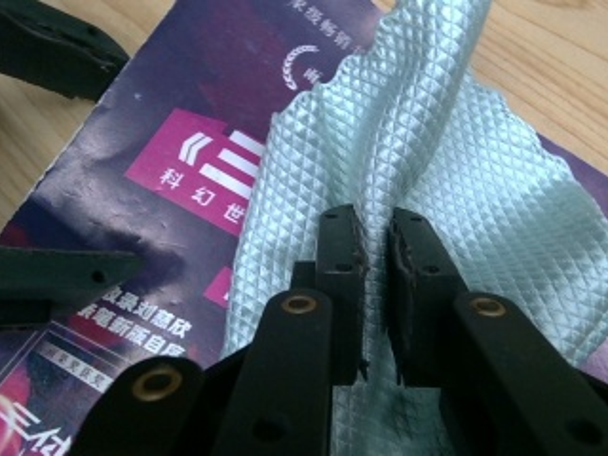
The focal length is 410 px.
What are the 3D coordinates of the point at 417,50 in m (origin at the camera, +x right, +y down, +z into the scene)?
(0.025, -0.040, 0.090)

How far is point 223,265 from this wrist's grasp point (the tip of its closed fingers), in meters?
0.040

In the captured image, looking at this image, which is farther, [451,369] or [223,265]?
[223,265]

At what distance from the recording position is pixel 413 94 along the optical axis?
0.290 feet

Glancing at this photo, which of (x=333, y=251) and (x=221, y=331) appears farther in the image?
(x=221, y=331)

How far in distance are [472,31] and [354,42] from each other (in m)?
0.041

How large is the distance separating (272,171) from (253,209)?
0.033 feet

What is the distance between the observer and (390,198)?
9.0cm

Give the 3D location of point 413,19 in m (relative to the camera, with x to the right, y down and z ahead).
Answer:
(0.024, -0.046, 0.090)

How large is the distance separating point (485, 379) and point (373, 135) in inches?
2.24

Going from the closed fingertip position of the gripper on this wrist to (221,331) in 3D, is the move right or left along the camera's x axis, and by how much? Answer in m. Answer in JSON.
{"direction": "left", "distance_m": 0.039}

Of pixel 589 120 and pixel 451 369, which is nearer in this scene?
pixel 451 369

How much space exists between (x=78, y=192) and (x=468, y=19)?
106mm

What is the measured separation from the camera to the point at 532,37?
13.2cm

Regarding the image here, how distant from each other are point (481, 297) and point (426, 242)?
1.6 cm

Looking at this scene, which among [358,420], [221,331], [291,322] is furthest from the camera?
[221,331]

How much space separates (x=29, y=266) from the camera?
0.089m

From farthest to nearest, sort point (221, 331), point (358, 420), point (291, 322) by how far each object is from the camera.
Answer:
1. point (221, 331)
2. point (358, 420)
3. point (291, 322)

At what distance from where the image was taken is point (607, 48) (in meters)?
0.130

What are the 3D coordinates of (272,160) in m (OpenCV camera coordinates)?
(-0.007, -0.016, 0.097)

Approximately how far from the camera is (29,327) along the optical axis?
97mm

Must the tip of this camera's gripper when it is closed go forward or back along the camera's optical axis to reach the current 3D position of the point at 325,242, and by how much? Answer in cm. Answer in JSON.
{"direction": "back", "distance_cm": 3.1}

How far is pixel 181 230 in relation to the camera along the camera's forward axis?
0.117 meters

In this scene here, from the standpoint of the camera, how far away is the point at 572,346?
0.266 ft

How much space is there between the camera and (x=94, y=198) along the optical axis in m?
0.115

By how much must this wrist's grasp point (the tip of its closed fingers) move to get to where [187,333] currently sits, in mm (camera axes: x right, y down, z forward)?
(-49, 22, 3)

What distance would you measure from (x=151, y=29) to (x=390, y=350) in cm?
12.8
